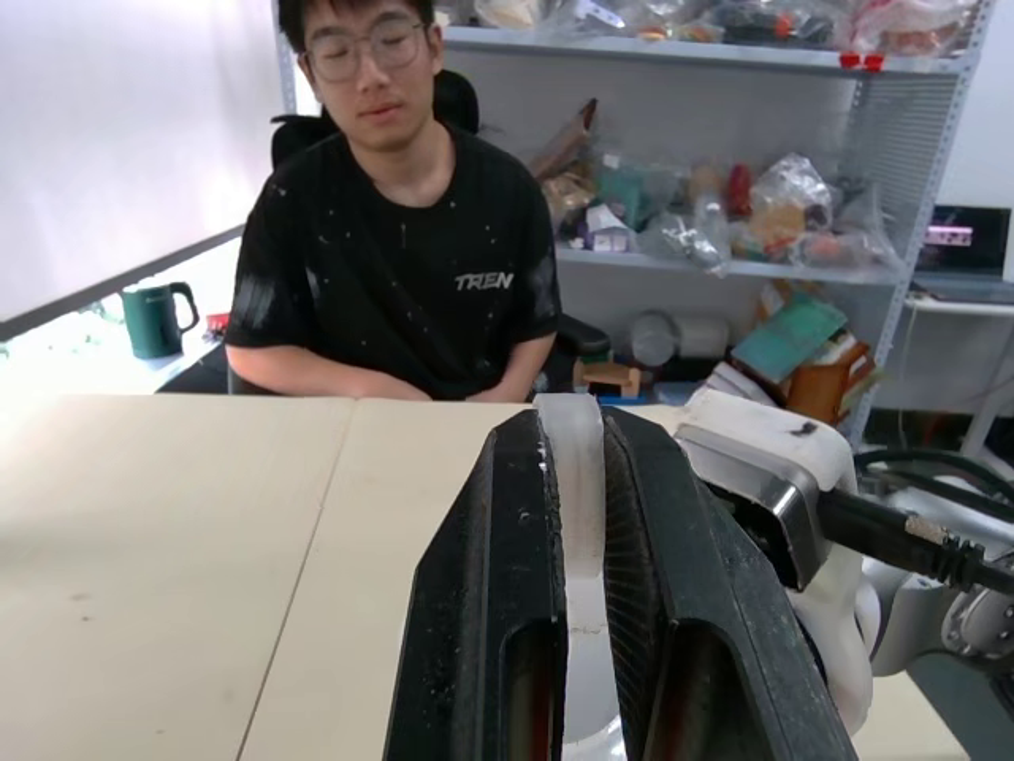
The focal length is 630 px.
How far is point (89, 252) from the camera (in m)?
1.00
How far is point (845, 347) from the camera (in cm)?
154.6
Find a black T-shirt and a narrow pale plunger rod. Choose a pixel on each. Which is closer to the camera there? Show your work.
Black T-shirt: pixel (398, 256), depth ≈ 86.0 cm
Narrow pale plunger rod: pixel (574, 525), depth ≈ 9.3 cm
Comparison: 9.3 < 86.0
Closer to the camera: narrow pale plunger rod
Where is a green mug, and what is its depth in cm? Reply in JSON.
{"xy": [154, 321], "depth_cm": 137.8}
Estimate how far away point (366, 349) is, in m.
0.89
